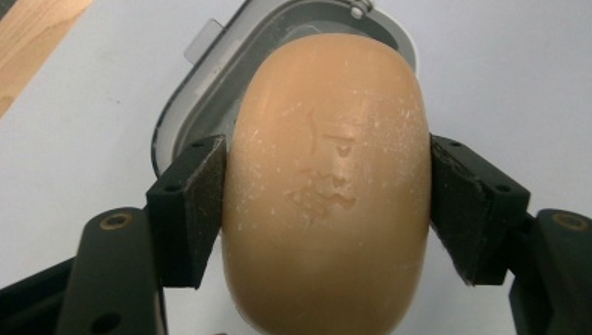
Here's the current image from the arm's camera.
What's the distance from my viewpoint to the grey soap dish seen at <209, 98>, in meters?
around 0.157 meters

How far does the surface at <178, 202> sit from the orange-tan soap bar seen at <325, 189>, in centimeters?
around 3.4 centimeters

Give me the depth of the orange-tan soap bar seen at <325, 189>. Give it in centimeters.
around 8.0 centimeters

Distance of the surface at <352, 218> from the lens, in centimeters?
around 7.9 centimeters

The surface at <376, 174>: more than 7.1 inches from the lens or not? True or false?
false

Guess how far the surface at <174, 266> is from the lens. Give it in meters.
around 0.078 meters

